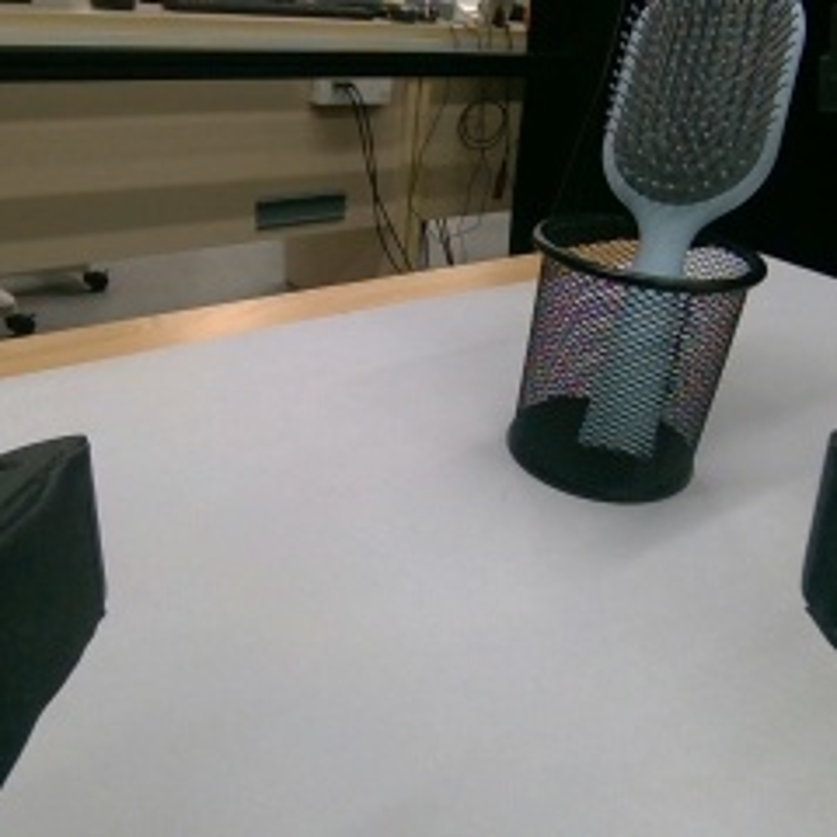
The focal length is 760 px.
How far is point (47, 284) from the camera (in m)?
2.130
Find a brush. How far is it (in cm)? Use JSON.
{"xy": [709, 57], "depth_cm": 30.7}
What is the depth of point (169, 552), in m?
0.272
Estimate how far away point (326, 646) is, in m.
0.237
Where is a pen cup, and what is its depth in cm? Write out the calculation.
Location: (629, 333)
Opposite edges: (530, 340), (717, 384)
Size in pixels = sqrt((717 - 530)^2 + (384 - 340)^2) = 192 px
True size ≈ 7.5 cm
Distance from the camera = focal length * true size / size in pixels = 760 * 7.5 / 192 = 29.7 cm
